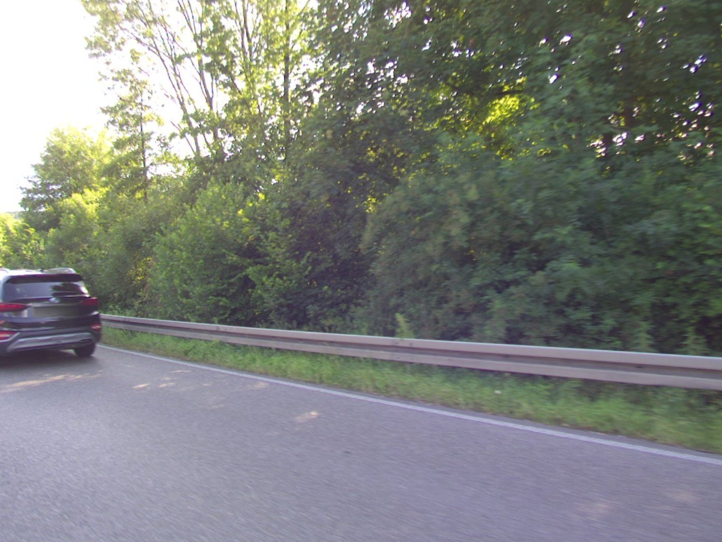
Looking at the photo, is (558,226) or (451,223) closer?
(558,226)

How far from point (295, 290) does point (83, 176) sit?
113ft

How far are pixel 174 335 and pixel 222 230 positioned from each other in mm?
2447

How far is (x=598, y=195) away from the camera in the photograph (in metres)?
7.30

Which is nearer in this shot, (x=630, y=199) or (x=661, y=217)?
(x=661, y=217)

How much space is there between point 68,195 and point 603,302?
1592 inches

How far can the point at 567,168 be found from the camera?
7.58 metres

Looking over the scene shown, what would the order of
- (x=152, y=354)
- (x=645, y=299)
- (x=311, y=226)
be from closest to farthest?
(x=645, y=299)
(x=152, y=354)
(x=311, y=226)

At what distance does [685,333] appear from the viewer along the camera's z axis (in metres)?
6.90

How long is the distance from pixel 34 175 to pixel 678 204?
4243cm

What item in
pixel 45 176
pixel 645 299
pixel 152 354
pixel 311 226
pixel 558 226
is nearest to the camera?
pixel 645 299

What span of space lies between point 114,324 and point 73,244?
18646mm

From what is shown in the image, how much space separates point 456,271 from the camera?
7741 millimetres

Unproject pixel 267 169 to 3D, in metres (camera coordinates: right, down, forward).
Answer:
(-2.70, -2.82, 14.51)

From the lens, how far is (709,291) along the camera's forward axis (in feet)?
23.6

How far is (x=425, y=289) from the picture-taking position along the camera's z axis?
29.0 feet

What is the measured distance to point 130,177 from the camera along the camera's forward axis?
25.4 metres

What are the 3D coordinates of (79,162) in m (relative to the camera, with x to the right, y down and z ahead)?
(-21.68, -8.13, 37.88)

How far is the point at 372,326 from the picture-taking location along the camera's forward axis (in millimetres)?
9461

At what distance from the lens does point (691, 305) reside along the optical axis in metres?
6.66

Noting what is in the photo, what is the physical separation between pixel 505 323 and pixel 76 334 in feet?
20.5

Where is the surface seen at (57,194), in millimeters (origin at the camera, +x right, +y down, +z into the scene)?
(-22190, -5447, 35786)

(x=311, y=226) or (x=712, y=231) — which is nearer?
(x=712, y=231)
